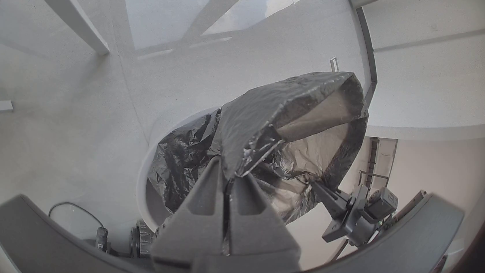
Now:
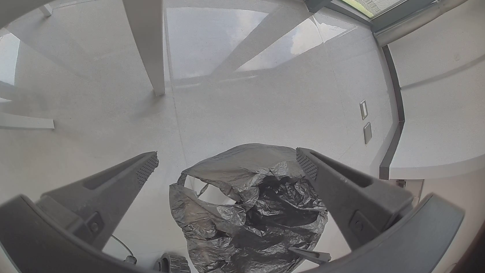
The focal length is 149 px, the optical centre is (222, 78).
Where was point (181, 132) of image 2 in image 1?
[130, 90]
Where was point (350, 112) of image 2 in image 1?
[320, 68]
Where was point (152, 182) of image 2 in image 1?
[109, 147]
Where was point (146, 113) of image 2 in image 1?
[93, 75]
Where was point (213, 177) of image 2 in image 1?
moved
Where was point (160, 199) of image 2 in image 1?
[120, 164]
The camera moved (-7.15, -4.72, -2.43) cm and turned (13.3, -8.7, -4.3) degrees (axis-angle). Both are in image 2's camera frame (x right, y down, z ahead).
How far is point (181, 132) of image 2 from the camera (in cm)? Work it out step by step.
In image 1: (130, 90)
Lens distortion: too large to triangulate
Depth by eye ≈ 37.2 cm
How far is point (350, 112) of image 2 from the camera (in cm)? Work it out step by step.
In image 1: (320, 68)
Lens distortion: too large to triangulate
Depth by eye ≈ 67.8 cm
